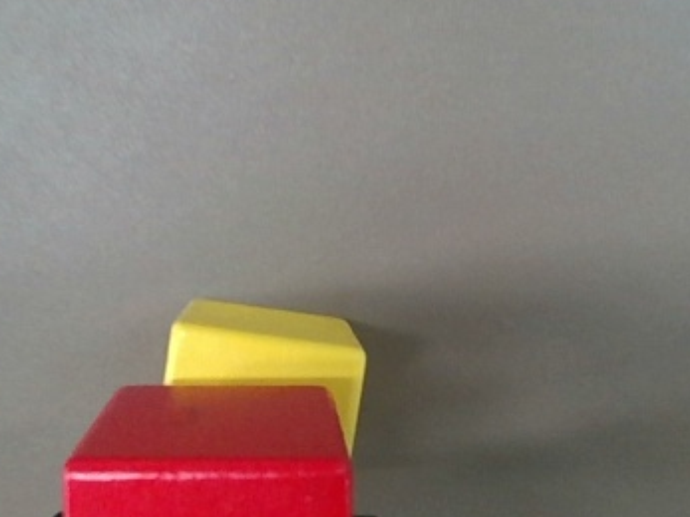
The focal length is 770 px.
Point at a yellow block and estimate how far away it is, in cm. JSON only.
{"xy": [223, 344], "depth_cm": 19.1}
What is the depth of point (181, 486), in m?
0.13
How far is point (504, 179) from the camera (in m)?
0.23
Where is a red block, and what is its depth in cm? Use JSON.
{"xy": [209, 500], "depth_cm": 13.2}
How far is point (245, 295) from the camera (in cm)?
23.6
